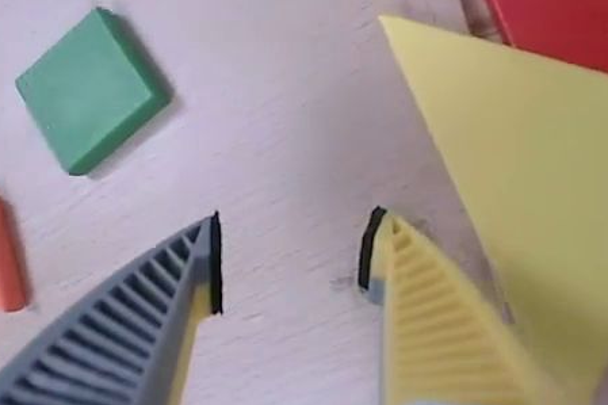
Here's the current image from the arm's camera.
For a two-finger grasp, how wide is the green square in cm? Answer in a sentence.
To fit around the green square, the fingers should spread 3.9 centimeters.
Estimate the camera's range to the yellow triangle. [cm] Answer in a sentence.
The depth of the yellow triangle is 13.7 centimeters.
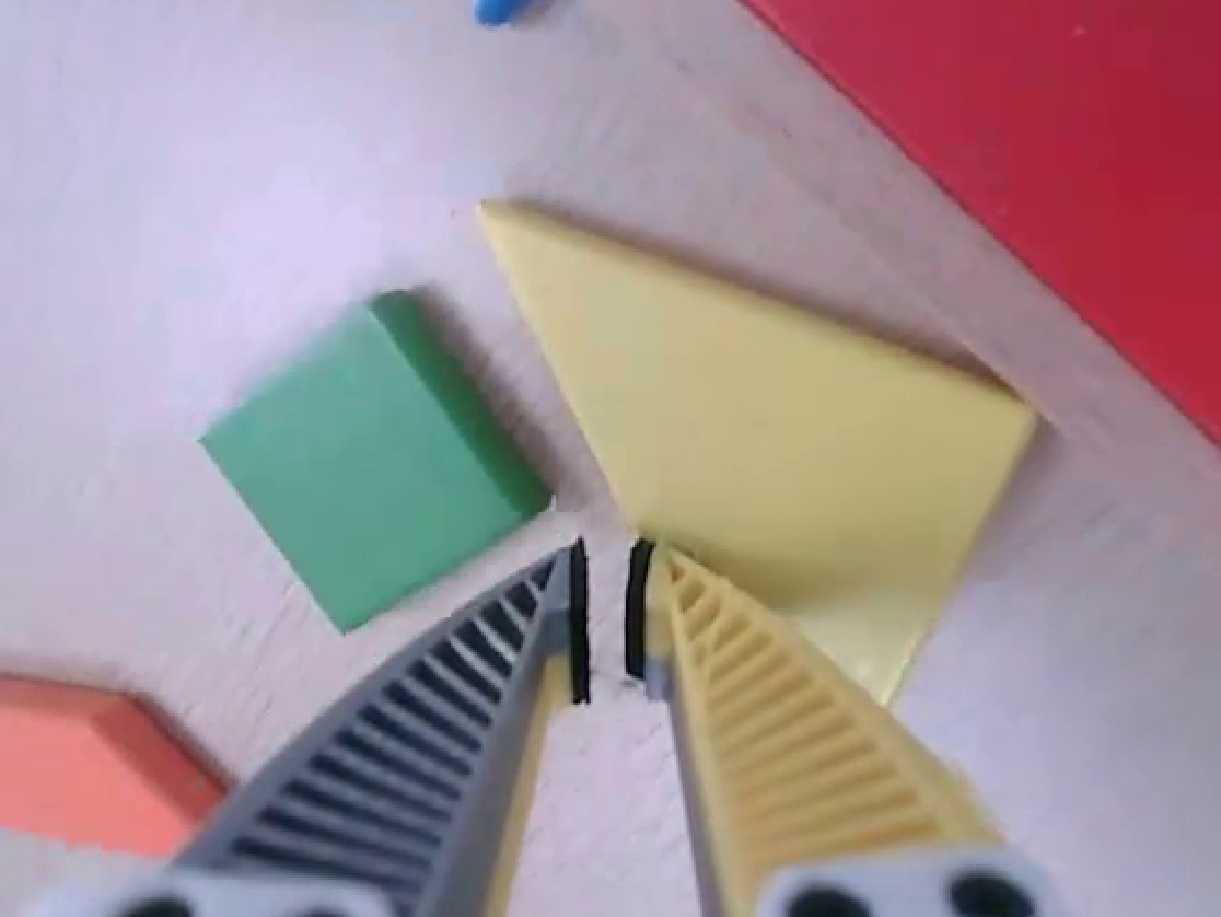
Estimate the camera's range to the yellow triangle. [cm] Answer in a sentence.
The depth of the yellow triangle is 12.2 centimeters.
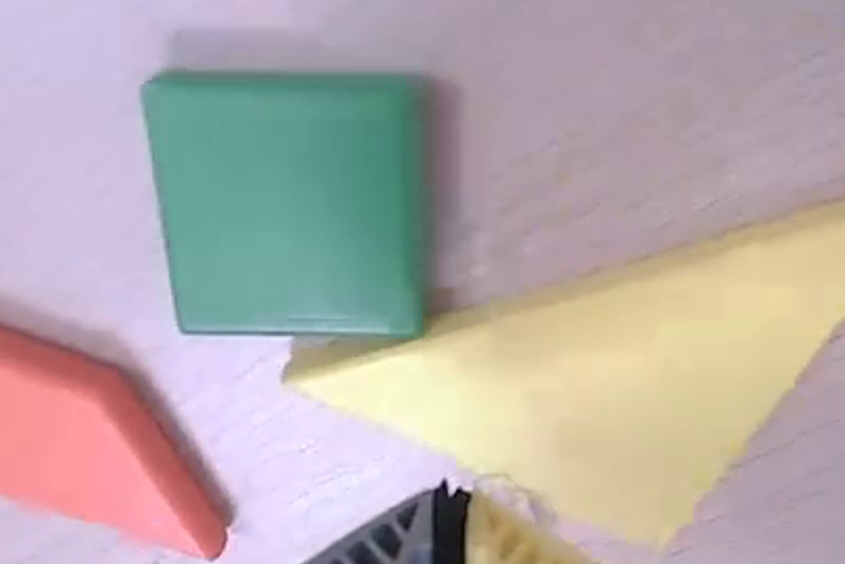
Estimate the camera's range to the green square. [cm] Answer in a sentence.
The depth of the green square is 12.5 centimeters.
